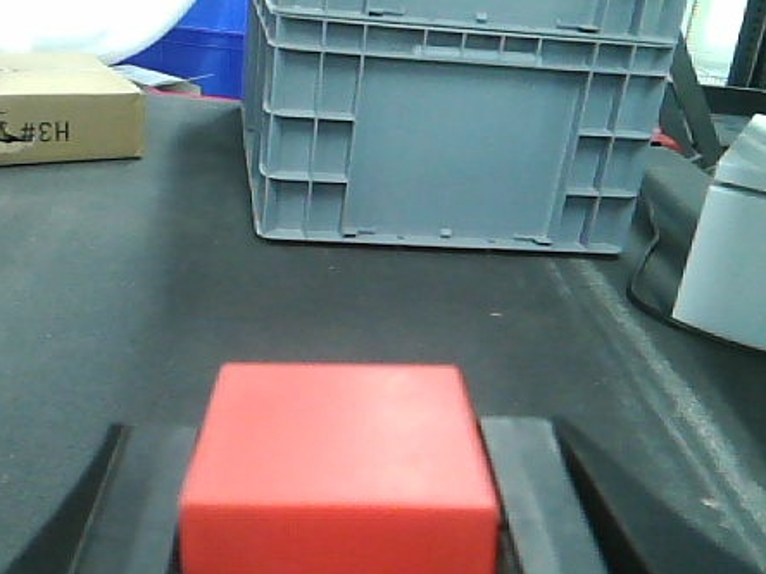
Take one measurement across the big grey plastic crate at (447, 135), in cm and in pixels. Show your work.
True span ≈ 21.5 cm
Edges: (432, 245), (462, 30)
Apparent span = √((462 - 432)² + (245 - 30)²) = 217 px
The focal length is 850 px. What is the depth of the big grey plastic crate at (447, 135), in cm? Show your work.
Depth = focal length · true span / apparent span = 850 · 21.5 / 217 = 84.2 cm
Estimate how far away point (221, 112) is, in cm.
130.0
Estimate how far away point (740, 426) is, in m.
0.616
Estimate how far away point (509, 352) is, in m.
0.694
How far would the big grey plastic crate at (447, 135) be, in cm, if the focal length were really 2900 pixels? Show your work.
Depth = focal length · true span / apparent span = 2900 · 21.5 / 217 = 287.3 cm
